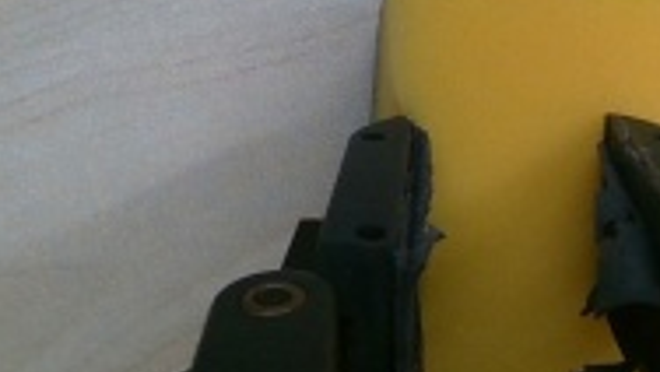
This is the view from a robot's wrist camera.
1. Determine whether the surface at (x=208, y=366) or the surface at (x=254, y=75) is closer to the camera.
the surface at (x=208, y=366)
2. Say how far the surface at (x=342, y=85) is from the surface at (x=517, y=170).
0.051 metres
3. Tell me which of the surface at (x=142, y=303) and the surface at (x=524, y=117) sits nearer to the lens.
the surface at (x=524, y=117)
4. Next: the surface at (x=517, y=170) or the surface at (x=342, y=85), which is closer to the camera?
the surface at (x=517, y=170)
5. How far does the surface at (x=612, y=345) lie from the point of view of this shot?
0.088 metres
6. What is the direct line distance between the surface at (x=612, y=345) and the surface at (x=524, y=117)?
0.030 metres
